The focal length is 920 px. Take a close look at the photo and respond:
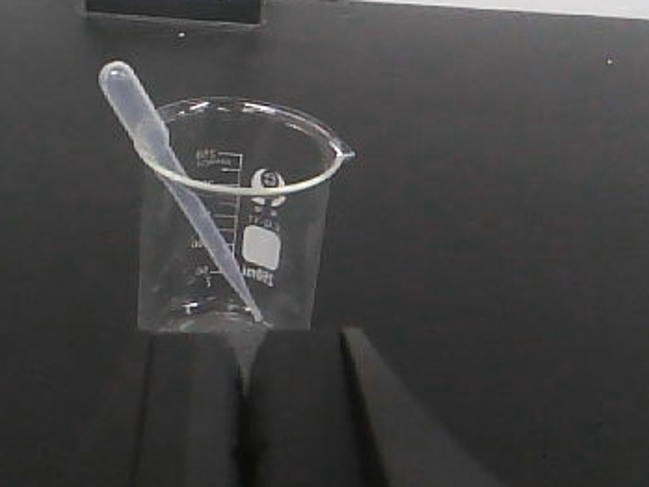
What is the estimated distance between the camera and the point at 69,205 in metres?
0.458

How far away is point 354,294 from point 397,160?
0.499 feet

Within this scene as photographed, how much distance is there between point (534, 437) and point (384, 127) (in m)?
0.281

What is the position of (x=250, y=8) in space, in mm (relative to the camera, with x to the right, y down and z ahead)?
(-61, -194, 741)

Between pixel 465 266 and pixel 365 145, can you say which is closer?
pixel 465 266

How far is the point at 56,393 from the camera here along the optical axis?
1.108 feet

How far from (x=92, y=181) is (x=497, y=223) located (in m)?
0.216

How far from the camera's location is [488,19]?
822mm

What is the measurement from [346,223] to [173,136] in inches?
5.78

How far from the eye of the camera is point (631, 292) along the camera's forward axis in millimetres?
449

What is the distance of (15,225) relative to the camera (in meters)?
0.434

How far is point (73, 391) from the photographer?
0.339 m

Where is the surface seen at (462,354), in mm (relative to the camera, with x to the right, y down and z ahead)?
(56, 45, 390)

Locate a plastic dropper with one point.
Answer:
[179,192]

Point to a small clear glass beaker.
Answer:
[240,218]

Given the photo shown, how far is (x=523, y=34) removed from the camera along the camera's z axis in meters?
0.794

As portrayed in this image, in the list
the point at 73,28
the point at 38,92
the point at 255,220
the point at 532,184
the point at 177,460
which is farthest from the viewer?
the point at 73,28

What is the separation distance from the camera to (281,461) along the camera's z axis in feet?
0.297

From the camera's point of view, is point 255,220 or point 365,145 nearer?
point 255,220
